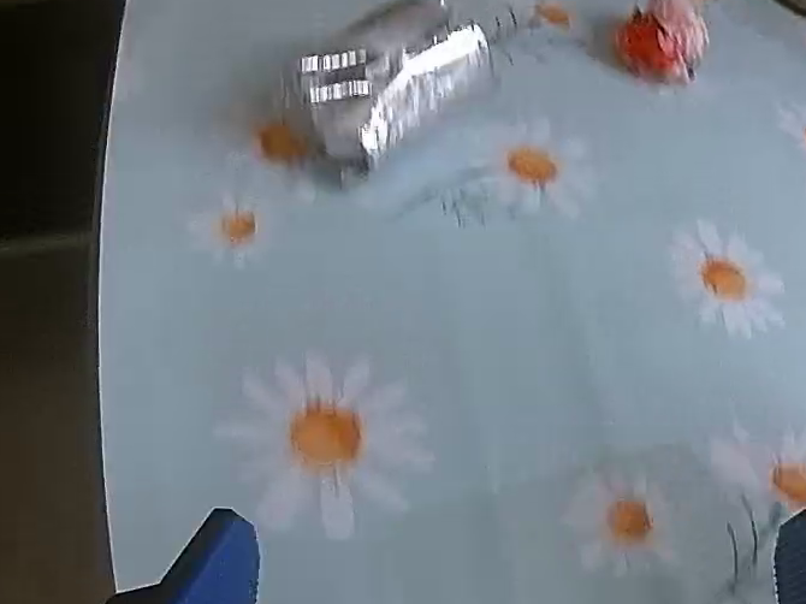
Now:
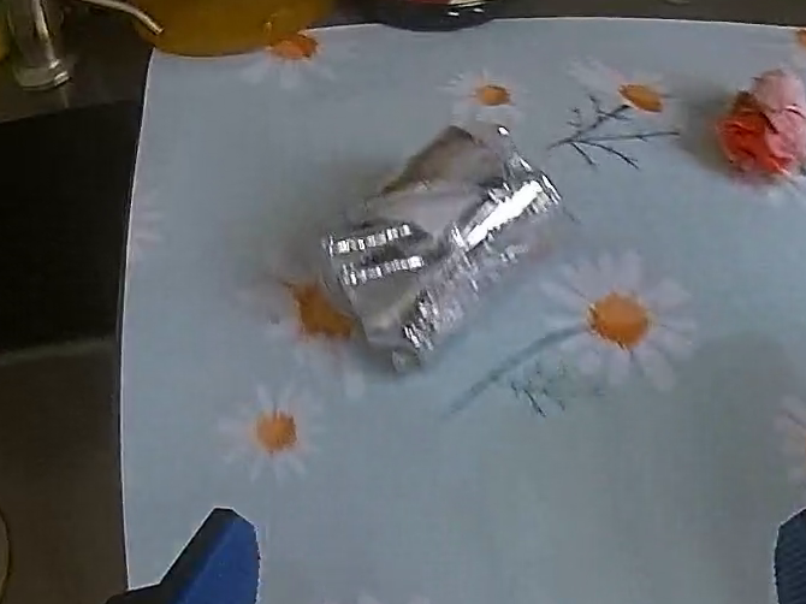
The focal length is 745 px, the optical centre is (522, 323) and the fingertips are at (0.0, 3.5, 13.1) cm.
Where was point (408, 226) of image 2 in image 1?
[365, 50]
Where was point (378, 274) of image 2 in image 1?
[336, 95]
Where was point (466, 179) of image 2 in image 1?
[413, 25]
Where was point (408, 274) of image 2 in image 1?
[360, 99]
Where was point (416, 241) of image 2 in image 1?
[372, 62]
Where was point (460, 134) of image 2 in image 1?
[406, 0]
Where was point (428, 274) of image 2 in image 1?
[379, 94]
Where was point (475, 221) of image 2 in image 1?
[421, 54]
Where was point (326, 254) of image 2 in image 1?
[297, 73]
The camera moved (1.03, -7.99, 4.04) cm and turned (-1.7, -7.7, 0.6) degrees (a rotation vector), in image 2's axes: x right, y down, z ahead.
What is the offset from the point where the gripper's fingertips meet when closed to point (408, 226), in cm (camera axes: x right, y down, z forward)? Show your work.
Same point in image 1: (365, 50)
Lens distortion: too large to triangulate
Estimated depth ≈ 22.6 cm
Right of the camera = (x - centre x) · depth / focal length = (408 - 522) · 22.6 / 745 = -3.5 cm
Down from the camera = (y - centre y) · depth / focal length = (226 - 323) · 22.6 / 745 = -2.9 cm
Offset = (right, down, depth) - fingertips = (-3.5, -2.9, 22.6) - (0.0, 3.5, 13.1) = (-3.5, -6.4, 9.5) cm
Between the fingers? no
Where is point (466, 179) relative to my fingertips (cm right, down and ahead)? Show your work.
Same point in image 1: (413, 25)
Lens distortion: too large to triangulate
Estimated depth ≈ 23.3 cm
Right of the camera = (x - centre x) · depth / focal length = (466 - 522) · 23.3 / 745 = -1.8 cm
Down from the camera = (y - centre y) · depth / focal length = (179 - 323) · 23.3 / 745 = -4.5 cm
Offset = (right, down, depth) - fingertips = (-1.8, -4.5, 23.3) - (0.0, 3.5, 13.1) = (-1.8, -8.0, 10.2) cm
Between the fingers? no
